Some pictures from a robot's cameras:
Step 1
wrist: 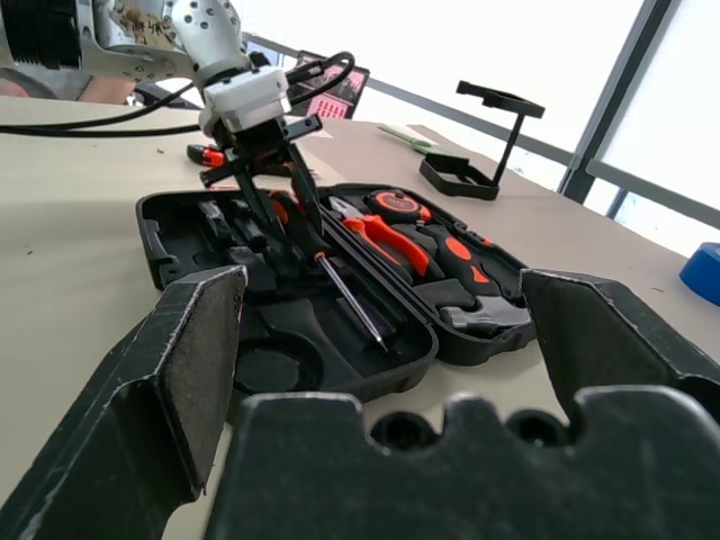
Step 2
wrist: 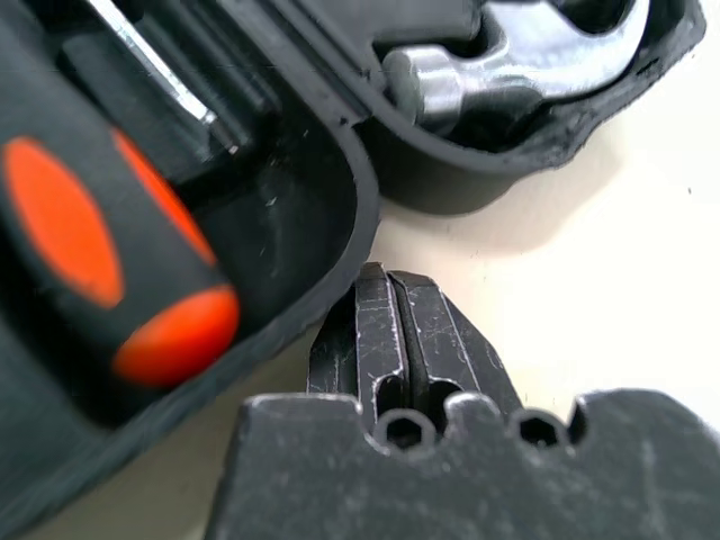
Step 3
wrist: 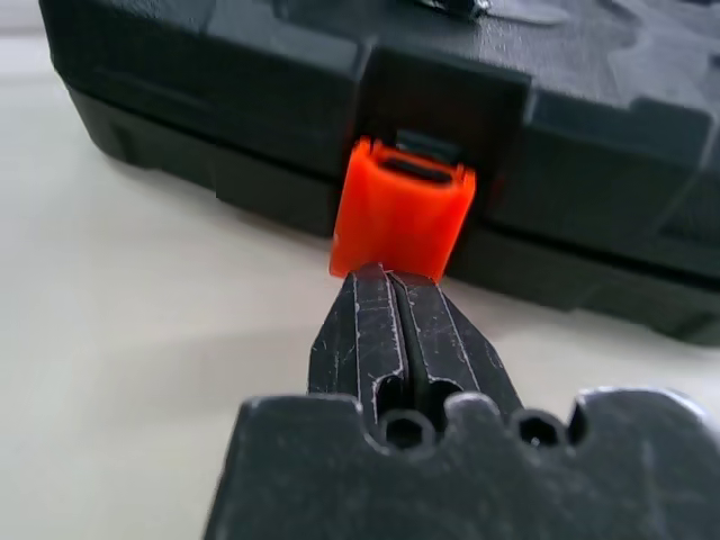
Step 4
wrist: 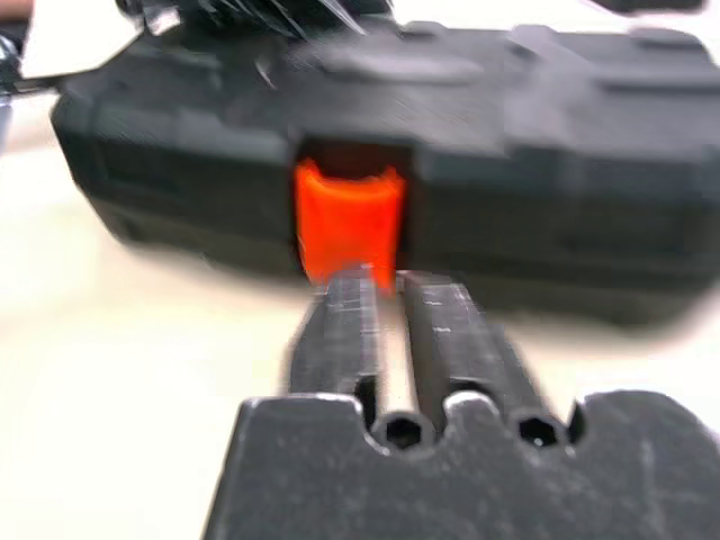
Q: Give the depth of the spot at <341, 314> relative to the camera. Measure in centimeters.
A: 7.9 cm
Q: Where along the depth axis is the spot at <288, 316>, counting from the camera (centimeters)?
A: 16.3 cm
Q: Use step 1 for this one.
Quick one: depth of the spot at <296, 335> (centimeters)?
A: 25.5 cm
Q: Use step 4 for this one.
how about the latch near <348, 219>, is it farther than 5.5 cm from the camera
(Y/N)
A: Y
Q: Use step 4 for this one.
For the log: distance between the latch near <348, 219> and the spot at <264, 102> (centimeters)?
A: 5.4 cm
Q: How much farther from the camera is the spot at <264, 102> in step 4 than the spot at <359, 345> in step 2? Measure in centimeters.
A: 8.1 cm
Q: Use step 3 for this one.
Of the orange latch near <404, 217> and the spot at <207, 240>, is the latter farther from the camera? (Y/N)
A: Y
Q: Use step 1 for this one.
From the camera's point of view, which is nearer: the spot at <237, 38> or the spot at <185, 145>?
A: the spot at <237, 38>
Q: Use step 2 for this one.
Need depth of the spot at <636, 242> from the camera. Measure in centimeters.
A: 13.1 cm
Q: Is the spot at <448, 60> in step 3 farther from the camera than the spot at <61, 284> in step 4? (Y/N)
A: N
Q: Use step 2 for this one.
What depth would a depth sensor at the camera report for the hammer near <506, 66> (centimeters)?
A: 11.1 cm
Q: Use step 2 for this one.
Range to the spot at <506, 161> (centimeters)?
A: 9.8 cm
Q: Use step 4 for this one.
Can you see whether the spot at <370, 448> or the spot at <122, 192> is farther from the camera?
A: the spot at <122, 192>
